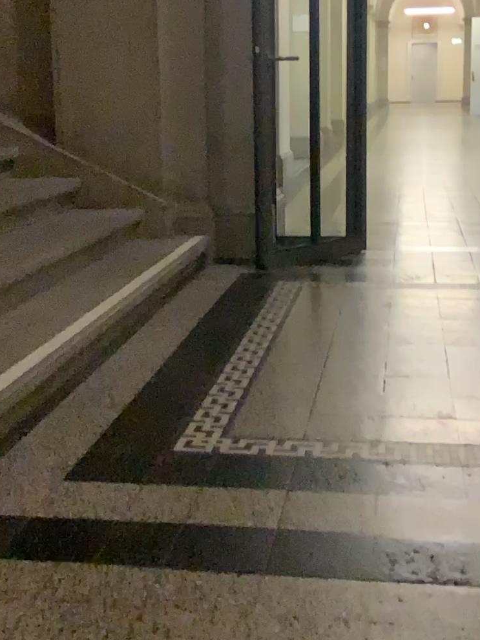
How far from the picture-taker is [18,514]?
7.27 feet

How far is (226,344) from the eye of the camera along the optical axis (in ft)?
11.8

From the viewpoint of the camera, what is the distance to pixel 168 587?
1940mm

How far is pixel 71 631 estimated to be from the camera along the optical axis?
1.79m

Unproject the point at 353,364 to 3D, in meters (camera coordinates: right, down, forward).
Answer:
(0.37, 0.14, 3.36)

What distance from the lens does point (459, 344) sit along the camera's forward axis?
355 centimetres

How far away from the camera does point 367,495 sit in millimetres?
2332

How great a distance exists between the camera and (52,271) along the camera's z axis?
13.1 feet

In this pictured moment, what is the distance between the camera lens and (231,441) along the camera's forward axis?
2679 millimetres

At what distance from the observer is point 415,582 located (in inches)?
76.2
